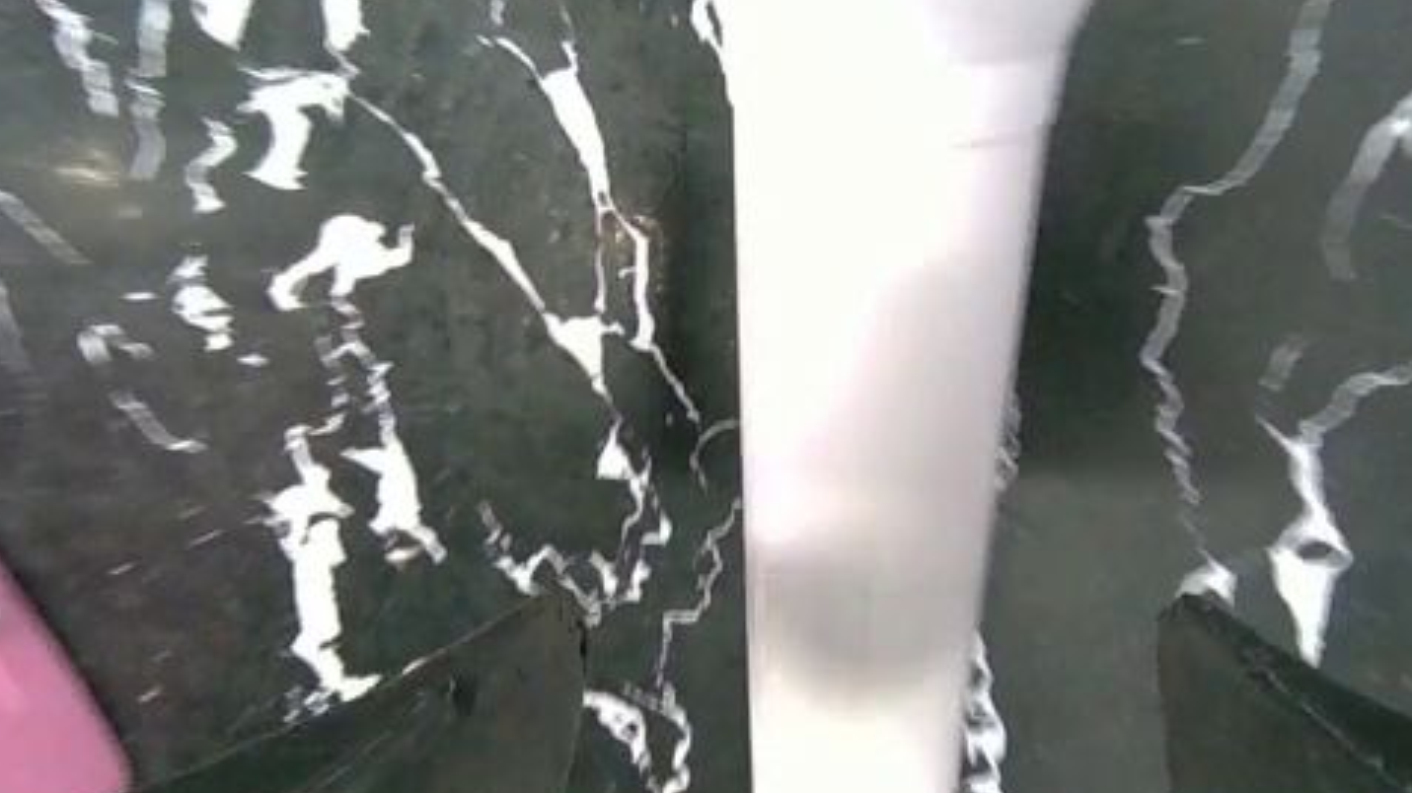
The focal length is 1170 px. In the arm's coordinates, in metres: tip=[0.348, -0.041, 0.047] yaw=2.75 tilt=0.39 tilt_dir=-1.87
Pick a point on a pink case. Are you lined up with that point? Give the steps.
Pink case: at (25, 750)
Going straight down, the gripper lands at: (867, 611)
Error right in the picture ≈ -0.144 m
Error up in the picture ≈ -0.047 m
Picture right, in the arm's axes = (cos(yaw), sin(yaw)) = (cos(2.75), sin(2.75)) = (-0.924, 0.382)
Picture up, in the arm's axes = (-sin(yaw), cos(yaw)) = (-0.382, -0.924)
Move = error right × picture right + error up × picture up = -0.144 × (-0.924, 0.382) + (-0.047) × (-0.382, -0.924) = (0.151, -0.012) m
New position = tip + move = (0.348, -0.041) + (0.151, -0.012) = (0.499, -0.053) m
Length of the move = √(0.151² + (-0.012)²) = 0.151 m
Lined up (within 0.02 m)? 0.151 ≥ 0.02, so no
